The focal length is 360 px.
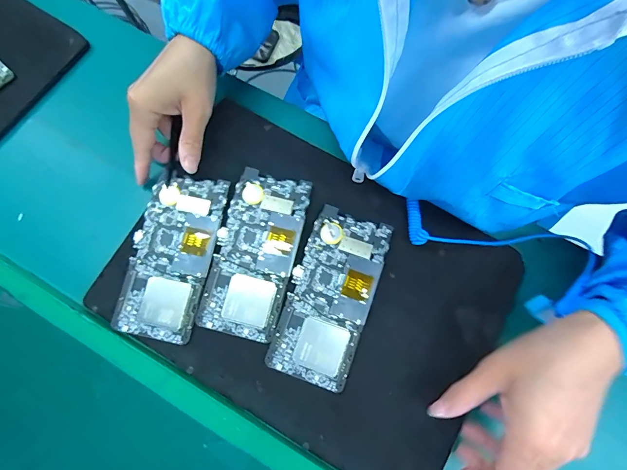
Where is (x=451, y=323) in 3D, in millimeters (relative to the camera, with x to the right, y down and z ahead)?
(125, 80, 320)

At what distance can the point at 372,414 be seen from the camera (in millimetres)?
305

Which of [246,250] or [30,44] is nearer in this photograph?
[246,250]

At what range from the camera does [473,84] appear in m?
0.190

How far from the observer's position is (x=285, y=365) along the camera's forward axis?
31.2 centimetres

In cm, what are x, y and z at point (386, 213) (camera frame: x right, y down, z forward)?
(7.2, -2.1, 34.9)

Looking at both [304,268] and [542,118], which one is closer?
[542,118]

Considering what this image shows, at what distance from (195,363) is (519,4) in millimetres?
346

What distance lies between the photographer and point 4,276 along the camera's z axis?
329 millimetres

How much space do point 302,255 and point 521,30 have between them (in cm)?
22.9

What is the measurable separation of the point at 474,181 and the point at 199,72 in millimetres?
249

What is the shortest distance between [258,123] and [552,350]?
324mm

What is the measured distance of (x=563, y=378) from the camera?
0.233 meters

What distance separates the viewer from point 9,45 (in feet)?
1.293

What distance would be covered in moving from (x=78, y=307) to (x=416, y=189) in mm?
323

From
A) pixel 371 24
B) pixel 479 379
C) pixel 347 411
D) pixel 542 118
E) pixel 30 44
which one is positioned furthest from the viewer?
pixel 30 44

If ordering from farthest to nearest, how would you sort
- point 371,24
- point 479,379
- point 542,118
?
point 479,379 > point 371,24 > point 542,118

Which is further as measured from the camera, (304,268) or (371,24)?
(304,268)

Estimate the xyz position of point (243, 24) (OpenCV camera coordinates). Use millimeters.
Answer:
(-65, -197, 333)

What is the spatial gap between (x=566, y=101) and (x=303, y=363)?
0.267 m

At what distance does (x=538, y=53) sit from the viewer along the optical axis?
0.166 m

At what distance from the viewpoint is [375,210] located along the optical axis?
1.158 feet

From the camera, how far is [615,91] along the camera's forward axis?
190 millimetres
